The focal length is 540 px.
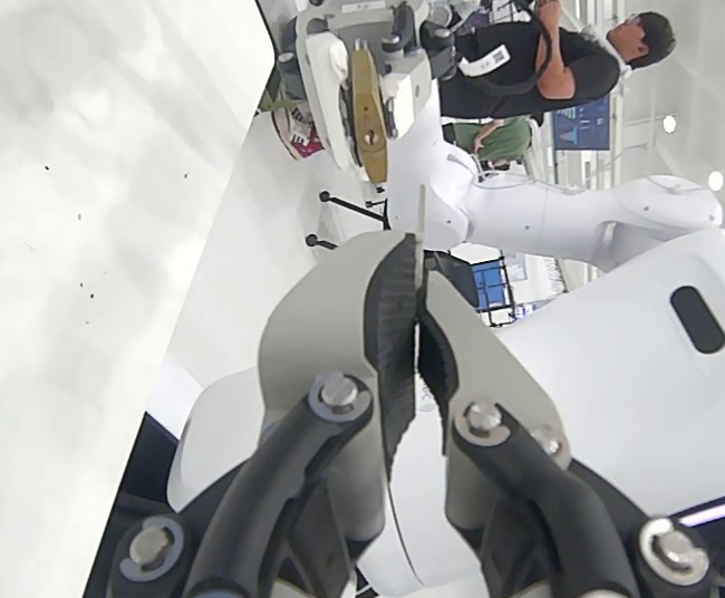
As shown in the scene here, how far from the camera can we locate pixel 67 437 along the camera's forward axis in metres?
0.321

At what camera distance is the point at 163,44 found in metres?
0.487

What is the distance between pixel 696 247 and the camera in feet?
1.359

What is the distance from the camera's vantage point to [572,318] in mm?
452

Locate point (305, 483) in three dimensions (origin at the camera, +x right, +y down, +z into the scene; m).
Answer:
(-0.008, 0.027, 0.082)

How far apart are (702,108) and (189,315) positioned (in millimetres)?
5281

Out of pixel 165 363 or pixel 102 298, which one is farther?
pixel 165 363

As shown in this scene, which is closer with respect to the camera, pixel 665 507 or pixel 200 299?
pixel 665 507

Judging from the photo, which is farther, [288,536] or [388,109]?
[388,109]

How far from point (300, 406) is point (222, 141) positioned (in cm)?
52.6

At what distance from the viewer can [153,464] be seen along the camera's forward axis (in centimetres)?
80.7

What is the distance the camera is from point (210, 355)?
65.52 inches

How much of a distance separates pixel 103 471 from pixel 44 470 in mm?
45

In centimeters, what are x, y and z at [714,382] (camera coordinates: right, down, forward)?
(24.4, 5.9, 34.4)

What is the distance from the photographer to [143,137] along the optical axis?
0.437m

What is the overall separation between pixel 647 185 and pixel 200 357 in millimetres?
1336

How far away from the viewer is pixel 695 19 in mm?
4415

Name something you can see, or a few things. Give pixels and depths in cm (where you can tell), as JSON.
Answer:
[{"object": "padlock", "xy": [368, 115], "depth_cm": 20.7}, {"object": "key", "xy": [422, 222]}]
